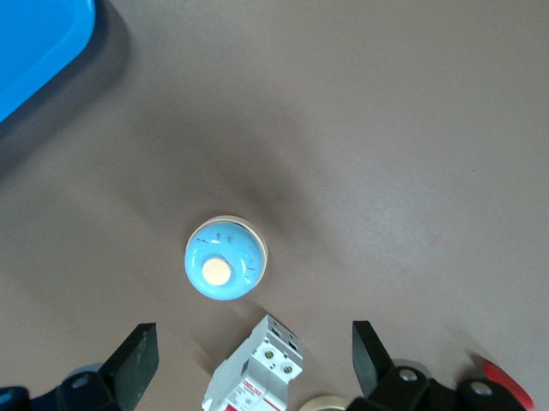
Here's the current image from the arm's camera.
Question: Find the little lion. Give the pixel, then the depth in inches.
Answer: no little lion visible

